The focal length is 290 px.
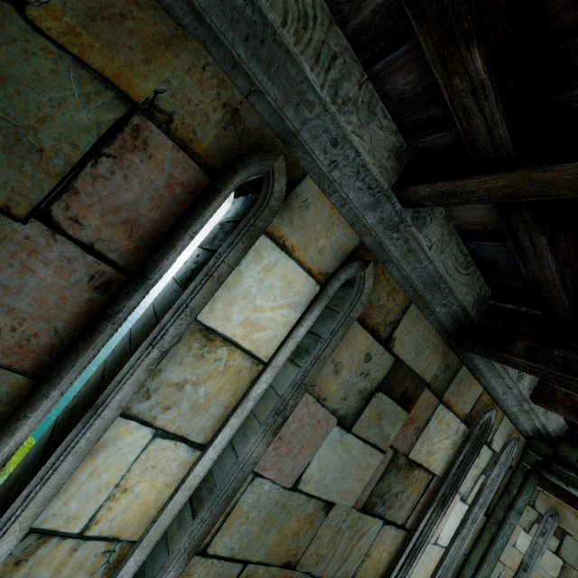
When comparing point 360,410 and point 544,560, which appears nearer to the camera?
point 360,410

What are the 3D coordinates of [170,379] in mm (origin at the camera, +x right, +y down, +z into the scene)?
(-661, 505, 1608)

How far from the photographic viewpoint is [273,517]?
215 cm

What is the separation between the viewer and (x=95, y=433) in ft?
4.73

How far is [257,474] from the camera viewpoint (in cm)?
201

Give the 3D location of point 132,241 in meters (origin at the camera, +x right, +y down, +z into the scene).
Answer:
(-0.76, -0.23, 1.40)

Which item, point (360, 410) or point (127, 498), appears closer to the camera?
point (127, 498)

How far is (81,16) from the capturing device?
121 centimetres

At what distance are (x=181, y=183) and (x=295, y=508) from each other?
244 centimetres

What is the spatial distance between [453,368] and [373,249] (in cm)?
169

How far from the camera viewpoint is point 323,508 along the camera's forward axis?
7.84 feet

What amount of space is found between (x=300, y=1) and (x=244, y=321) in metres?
1.65

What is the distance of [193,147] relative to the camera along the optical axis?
4.76 ft

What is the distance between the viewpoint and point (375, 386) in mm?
2410

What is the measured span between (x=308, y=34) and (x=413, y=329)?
85.3 inches

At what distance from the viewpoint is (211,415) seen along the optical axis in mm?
1766

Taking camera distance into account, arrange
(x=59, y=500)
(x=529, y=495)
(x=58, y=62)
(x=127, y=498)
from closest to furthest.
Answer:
(x=58, y=62), (x=59, y=500), (x=127, y=498), (x=529, y=495)

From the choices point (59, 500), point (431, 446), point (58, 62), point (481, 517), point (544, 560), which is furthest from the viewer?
point (544, 560)

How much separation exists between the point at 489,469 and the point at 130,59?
5261 millimetres

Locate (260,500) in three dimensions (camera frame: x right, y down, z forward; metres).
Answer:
(-0.20, 1.51, 2.06)

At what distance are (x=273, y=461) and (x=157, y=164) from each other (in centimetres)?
200

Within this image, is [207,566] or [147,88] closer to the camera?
[147,88]

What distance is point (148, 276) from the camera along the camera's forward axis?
142 cm
